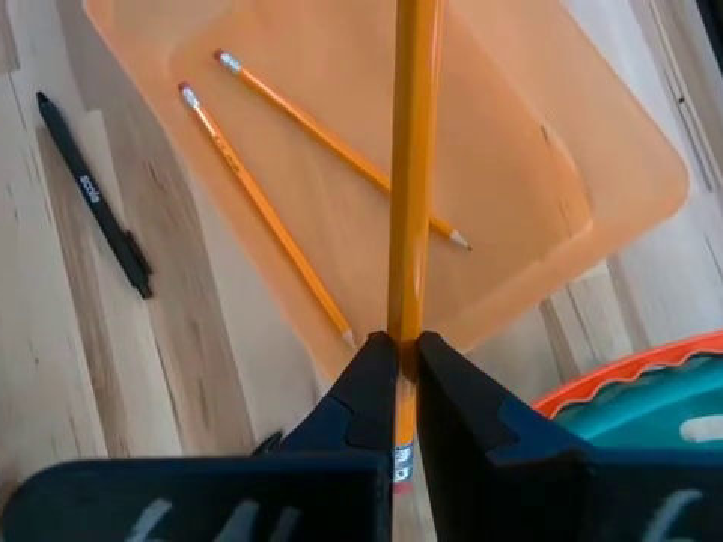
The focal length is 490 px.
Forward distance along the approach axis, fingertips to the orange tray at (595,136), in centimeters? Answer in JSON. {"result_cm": 18.7}
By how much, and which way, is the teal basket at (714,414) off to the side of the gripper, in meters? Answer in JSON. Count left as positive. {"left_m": -0.182}
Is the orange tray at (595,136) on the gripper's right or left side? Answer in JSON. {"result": "right"}
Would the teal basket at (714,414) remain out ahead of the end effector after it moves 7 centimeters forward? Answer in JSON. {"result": true}
